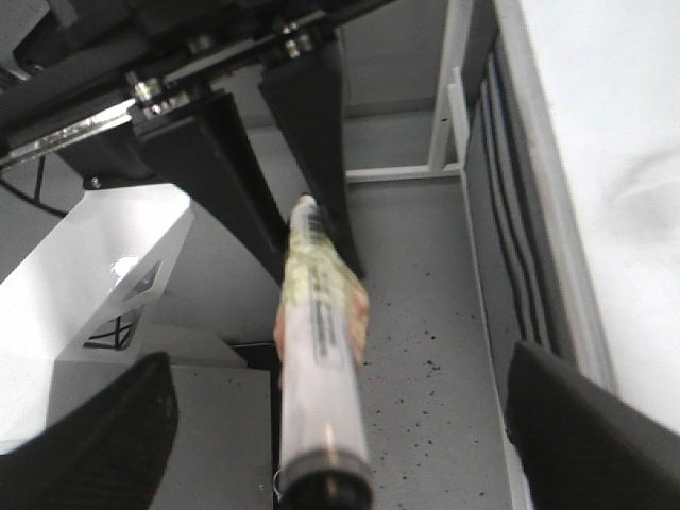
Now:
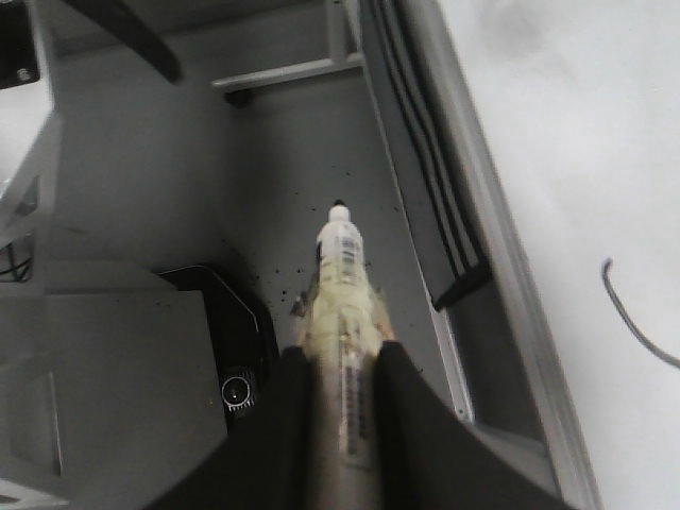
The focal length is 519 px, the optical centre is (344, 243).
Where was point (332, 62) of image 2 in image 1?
[429, 168]
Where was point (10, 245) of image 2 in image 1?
[119, 317]
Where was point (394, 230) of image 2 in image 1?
[469, 340]
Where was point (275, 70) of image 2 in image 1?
[374, 169]
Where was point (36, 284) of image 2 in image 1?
[132, 352]
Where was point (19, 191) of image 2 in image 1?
[141, 272]
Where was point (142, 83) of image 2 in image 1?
hidden
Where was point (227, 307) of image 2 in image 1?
hidden
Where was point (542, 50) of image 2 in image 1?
[669, 244]
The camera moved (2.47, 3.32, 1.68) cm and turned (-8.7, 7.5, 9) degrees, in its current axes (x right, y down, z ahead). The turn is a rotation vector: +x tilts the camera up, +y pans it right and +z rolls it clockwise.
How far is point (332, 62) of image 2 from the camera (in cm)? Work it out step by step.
Same point in image 1: (429, 168)
Lens distortion: small
With the camera's turn undone = (429, 168) rotated by (8.7, -7.5, -9) degrees = (343, 79)
Disparity in y = 79 - 62 = 17 px
Pixels from centre = 79 - 243 = -164 px
Depth = (focal length · move down - pixels from centre · move ahead) / disparity = (519 · 3.32 - (-164) · 1.68) / 17 = (1723.08 - (-275.52)) / 17 = 1998.6 / 17 = 117.6 cm
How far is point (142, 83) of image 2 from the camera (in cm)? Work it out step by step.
Same point in image 1: hidden, so can't triangulate
Depth by eye ≈ 127.0 cm
